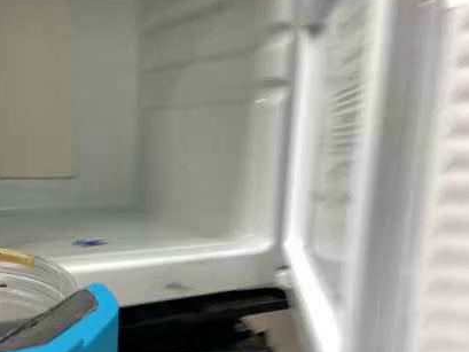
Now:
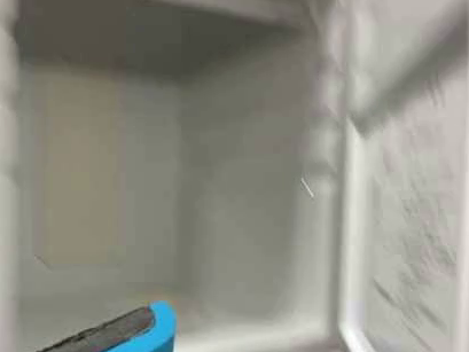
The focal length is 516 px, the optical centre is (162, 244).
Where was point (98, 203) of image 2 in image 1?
[48, 114]
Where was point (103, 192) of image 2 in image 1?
[54, 102]
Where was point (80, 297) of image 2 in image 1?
[32, 212]
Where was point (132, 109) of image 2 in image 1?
[84, 12]
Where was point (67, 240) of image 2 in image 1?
[16, 153]
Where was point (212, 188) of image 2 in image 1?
[168, 101]
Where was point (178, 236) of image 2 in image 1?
[133, 152]
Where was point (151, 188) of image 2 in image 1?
[106, 100]
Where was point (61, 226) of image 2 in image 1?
[9, 138]
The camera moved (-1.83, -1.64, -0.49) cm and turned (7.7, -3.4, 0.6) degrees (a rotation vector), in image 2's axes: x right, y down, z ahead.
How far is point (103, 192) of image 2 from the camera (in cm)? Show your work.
In image 1: (54, 102)
Lens distortion: small
Without the rotation = (54, 102) rotated by (-7.7, 3.4, -0.6) degrees = (87, 176)
Shift in x = 87 - 103 = -16 px
Pixels from centre = 87 - 162 = -75 px
Depth = (focal length * move right - pixels from centre * move ahead) / shift = (516 * (-1.83) - (-75) * (-0.49)) / (-16) = (-944.28 - 36.75) / (-16) = -981.03 / (-16) = 61.3 cm
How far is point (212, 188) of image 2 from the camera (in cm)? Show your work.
In image 1: (168, 101)
Lens distortion: small
Without the rotation = (168, 101) rotated by (-7.7, 3.4, -0.6) degrees = (197, 173)
Shift in x = 197 - 212 = -15 px
Pixels from centre = 197 - 162 = 35 px
Depth = (focal length * move right - pixels from centre * move ahead) / shift = (516 * (-1.83) - 35 * (-0.49)) / (-15) = (-944.28 - (-17.15)) / (-15) = -927.13 / (-15) = 61.8 cm
